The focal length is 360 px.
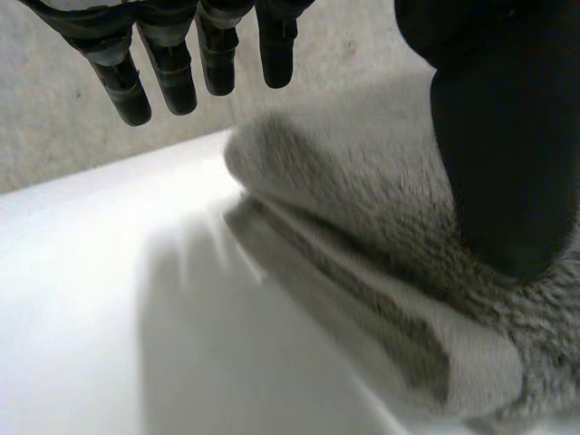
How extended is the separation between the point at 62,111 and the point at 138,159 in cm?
11.8

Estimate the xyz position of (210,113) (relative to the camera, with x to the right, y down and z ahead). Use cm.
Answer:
(-12.5, -16.7, 55.4)

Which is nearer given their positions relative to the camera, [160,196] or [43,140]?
[160,196]

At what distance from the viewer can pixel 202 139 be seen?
0.53 metres

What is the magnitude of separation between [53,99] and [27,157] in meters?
0.09

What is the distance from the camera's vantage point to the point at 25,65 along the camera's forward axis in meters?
0.45

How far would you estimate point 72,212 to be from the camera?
0.29m

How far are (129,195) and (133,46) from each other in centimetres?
29.4

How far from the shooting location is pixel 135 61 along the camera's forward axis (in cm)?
49.2

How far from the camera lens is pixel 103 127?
508 millimetres

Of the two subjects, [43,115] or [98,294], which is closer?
[98,294]

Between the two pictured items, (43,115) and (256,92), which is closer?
(43,115)

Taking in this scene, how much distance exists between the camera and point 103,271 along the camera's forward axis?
0.19 m

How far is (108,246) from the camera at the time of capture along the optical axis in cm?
21.1

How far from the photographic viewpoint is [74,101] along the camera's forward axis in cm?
48.4

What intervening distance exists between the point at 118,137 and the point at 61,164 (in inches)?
3.45

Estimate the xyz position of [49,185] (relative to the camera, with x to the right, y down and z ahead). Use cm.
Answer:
(-31.8, -4.6, 46.4)
